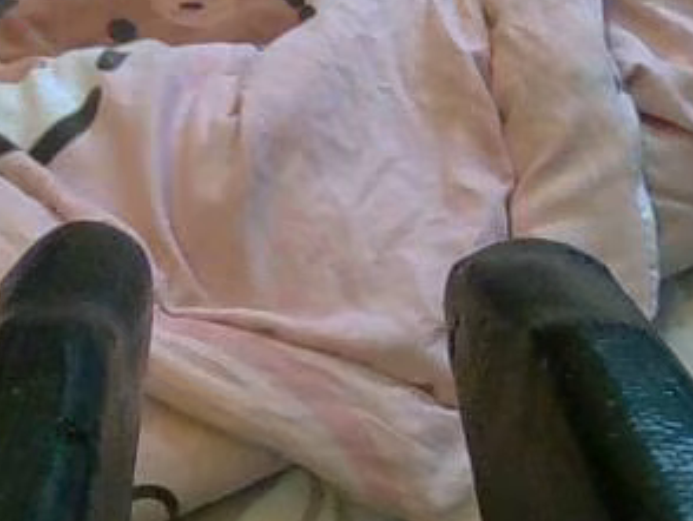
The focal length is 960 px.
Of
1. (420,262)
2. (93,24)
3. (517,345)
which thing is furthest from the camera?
(93,24)

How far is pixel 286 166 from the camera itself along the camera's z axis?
35.4 centimetres

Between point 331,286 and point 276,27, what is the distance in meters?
0.170

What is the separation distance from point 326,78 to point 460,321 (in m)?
0.283

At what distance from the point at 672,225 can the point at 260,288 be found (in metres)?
0.162

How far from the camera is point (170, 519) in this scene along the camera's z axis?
0.323 meters

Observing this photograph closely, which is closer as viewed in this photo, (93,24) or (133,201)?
(133,201)

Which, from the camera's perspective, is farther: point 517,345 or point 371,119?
point 371,119

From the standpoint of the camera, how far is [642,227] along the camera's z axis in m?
0.354

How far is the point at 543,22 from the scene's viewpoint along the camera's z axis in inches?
14.65

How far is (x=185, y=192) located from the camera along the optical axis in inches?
13.63

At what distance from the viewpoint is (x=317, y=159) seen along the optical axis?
35.7 cm

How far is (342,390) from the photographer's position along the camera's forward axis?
320mm

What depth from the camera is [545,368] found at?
0.250 feet

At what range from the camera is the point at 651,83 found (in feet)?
1.224

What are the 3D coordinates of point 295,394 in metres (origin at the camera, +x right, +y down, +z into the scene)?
(-0.018, 0.045, 0.318)

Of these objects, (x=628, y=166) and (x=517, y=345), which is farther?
(x=628, y=166)

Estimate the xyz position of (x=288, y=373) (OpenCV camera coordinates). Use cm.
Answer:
(-2.0, 3.8, 32.0)

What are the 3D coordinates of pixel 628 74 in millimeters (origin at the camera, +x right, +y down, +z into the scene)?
(106, -71, 374)

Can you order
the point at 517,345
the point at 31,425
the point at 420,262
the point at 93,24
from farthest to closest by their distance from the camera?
the point at 93,24, the point at 420,262, the point at 517,345, the point at 31,425

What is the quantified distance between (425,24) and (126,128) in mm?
130

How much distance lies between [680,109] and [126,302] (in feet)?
1.067

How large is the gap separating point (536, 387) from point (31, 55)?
399 millimetres
